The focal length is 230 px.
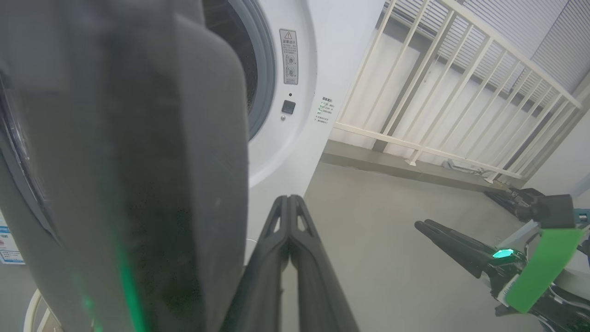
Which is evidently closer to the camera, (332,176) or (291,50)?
(291,50)

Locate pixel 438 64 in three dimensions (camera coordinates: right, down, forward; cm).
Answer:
(73.0, -48.3, 114.6)

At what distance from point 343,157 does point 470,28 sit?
0.836 m

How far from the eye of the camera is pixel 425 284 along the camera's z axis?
2.426 feet

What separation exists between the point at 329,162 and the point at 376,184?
0.277 metres

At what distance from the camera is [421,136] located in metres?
1.368

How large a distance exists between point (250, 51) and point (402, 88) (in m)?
1.095

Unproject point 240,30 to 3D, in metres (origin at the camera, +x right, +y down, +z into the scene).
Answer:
(-0.073, -0.178, 0.314)

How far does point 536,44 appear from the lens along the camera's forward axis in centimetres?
121.3

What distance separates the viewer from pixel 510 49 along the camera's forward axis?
1.108 meters

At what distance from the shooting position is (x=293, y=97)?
1.263 feet

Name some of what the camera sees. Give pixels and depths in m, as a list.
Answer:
- white railing (461, 92): 1.253 m

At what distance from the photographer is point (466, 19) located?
3.039ft

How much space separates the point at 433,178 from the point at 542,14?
3.412 ft

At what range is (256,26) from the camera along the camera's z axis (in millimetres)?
311

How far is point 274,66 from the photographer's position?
353 mm

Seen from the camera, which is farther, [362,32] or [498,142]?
[498,142]

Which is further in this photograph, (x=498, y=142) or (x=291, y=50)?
(x=498, y=142)
